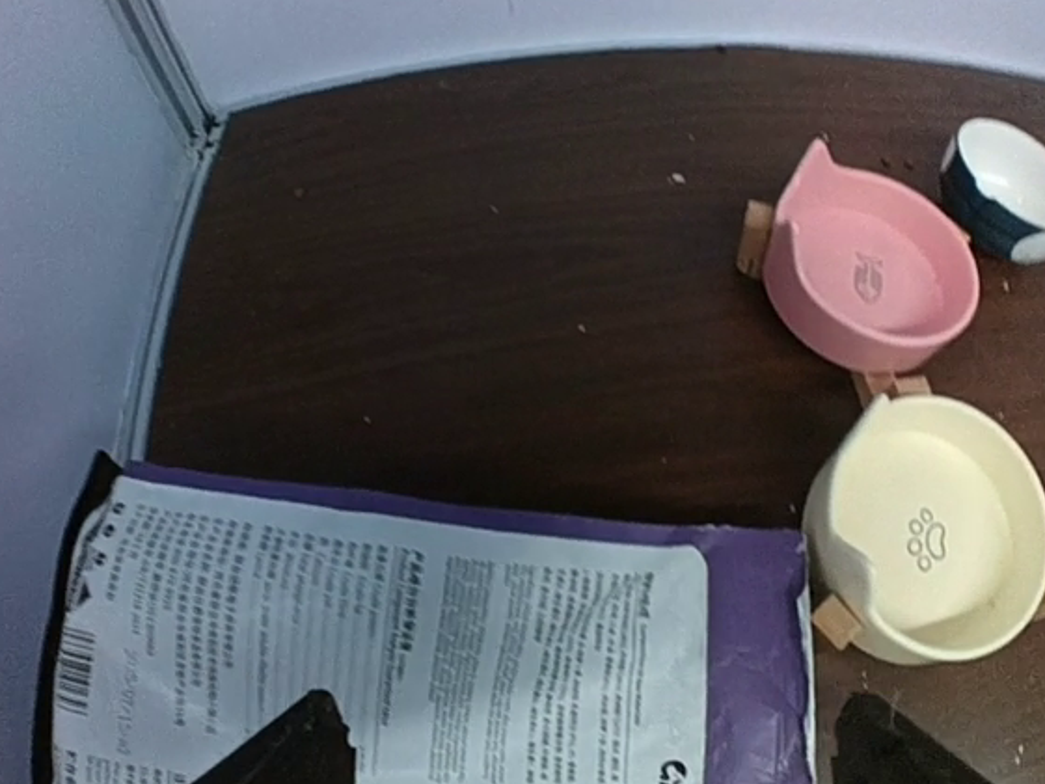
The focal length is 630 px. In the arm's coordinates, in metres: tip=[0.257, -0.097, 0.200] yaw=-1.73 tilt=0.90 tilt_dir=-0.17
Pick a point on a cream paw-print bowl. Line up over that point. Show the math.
Cream paw-print bowl: at (934, 533)
Where the gripper would land: (587, 720)
Gap right in the image: about 0.172 m
Gap up in the image: about 0.078 m
Image right, in the arm's axes = (cos(yaw), sin(yaw)) = (cos(-1.73), sin(-1.73)) = (-0.159, -0.987)
Image up, in the arm's axes = (-sin(yaw), cos(yaw)) = (0.987, -0.159)
Move = gap right * image right + gap up * image up = 0.172 * (-0.159, -0.987) + 0.078 * (0.987, -0.159) = (0.050, -0.182) m
Target = tip + move = (0.257, -0.097) + (0.050, -0.182) = (0.307, -0.279) m
Distance to move = sqrt(0.050^2 + (-0.182)^2) = 0.189 m
Lined up before moving (within 0.02 m)? 0.189 >= 0.02, so no
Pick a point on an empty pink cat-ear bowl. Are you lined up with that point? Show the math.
Empty pink cat-ear bowl: at (868, 283)
Where the gripper would land: (587, 720)
Gap right in the image: about 0.165 m
Gap up in the image: about 0.229 m
Image right, in the arm's axes = (cos(yaw), sin(yaw)) = (cos(-1.73), sin(-1.73)) = (-0.159, -0.987)
Image up, in the arm's axes = (-sin(yaw), cos(yaw)) = (0.987, -0.159)
Move = gap right * image right + gap up * image up = 0.165 * (-0.159, -0.987) + 0.229 * (0.987, -0.159) = (0.200, -0.199) m
Target = tip + move = (0.257, -0.097) + (0.200, -0.199) = (0.457, -0.296) m
Distance to move = sqrt(0.200^2 + (-0.199)^2) = 0.282 m
Lined up (within 0.02 m)? 0.282 >= 0.02, so no
